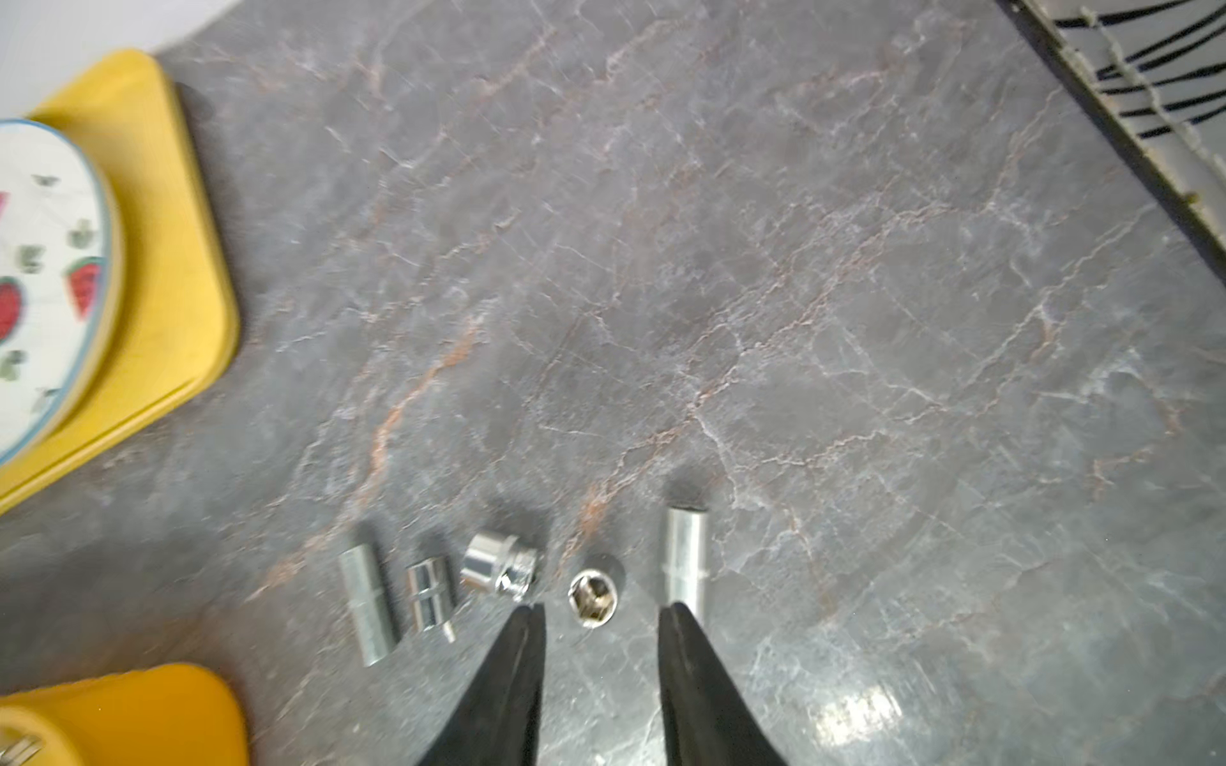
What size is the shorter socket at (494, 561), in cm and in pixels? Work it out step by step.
True size ≈ 3.1 cm
Edge pixels: (465, 553), (535, 574)
Apparent size = sqrt((535 - 465)^2 + (574 - 553)^2) = 73 px
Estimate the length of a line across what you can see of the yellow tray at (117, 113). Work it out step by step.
True size ≈ 21.9 cm
Edge pixels: (115, 443), (148, 56)
Apparent size = sqrt((148 - 115)^2 + (443 - 56)^2) = 388 px
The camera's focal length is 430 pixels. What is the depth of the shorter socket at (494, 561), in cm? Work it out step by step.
Distance from the camera = focal length * true size / apparent size = 430 * 3.1 / 73 = 18.3 cm
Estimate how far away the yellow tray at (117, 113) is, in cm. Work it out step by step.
Distance from the camera = focal length * true size / apparent size = 430 * 21.9 / 388 = 24.3 cm
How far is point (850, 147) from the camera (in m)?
0.193
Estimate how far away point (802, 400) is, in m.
0.183
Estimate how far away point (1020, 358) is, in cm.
17.0
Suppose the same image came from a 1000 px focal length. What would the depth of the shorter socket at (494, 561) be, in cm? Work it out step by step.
Distance from the camera = focal length * true size / apparent size = 1000 * 3.1 / 73 = 42.5 cm
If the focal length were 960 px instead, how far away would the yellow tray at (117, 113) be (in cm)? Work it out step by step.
Distance from the camera = focal length * true size / apparent size = 960 * 21.9 / 388 = 54.2 cm
